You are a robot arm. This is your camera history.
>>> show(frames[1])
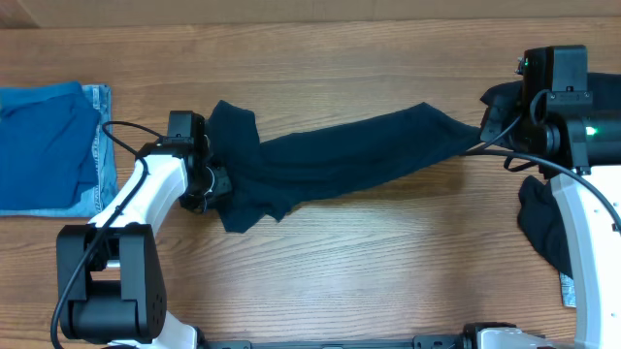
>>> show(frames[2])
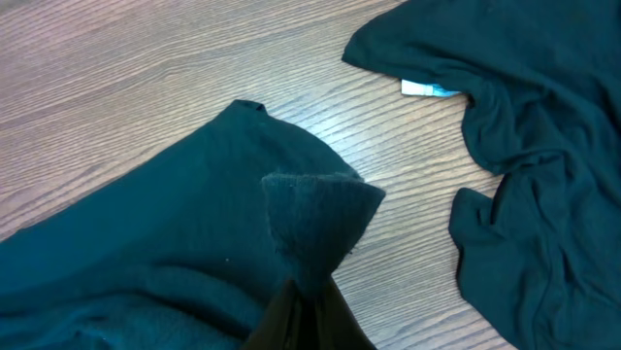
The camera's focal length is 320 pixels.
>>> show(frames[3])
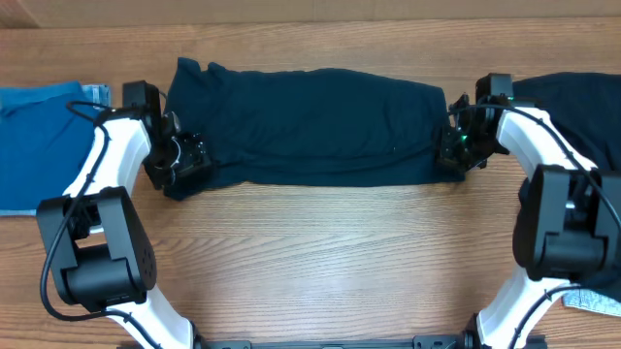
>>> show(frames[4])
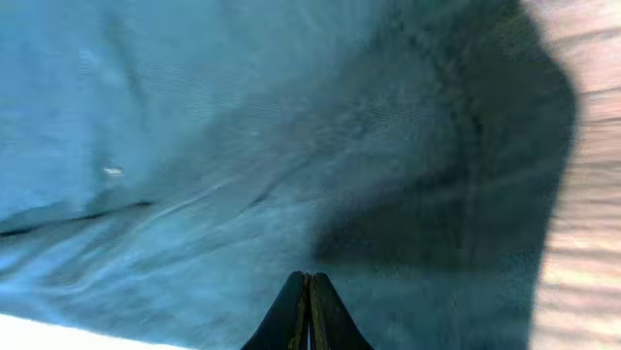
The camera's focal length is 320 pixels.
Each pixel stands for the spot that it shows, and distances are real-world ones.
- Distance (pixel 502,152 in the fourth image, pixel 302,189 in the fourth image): 2 inches.
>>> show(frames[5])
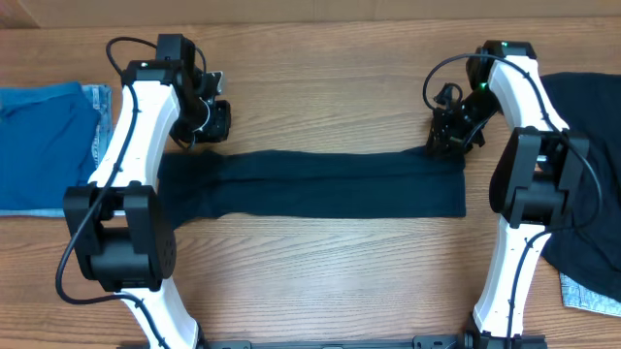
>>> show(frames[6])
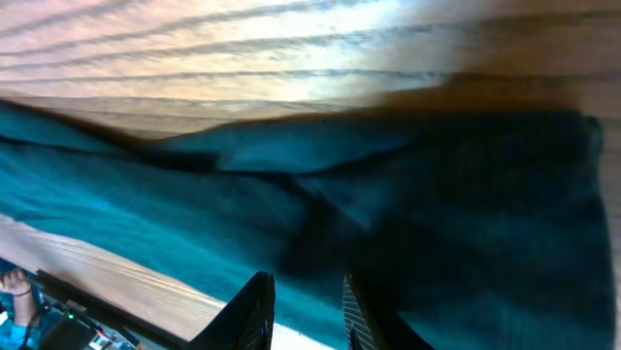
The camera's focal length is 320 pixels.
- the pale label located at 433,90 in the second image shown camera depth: 14 inches.
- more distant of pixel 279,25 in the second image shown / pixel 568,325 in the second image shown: Pixel 279,25 in the second image shown.
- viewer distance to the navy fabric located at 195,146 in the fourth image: 5 inches.
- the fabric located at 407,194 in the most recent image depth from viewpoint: 4 inches.
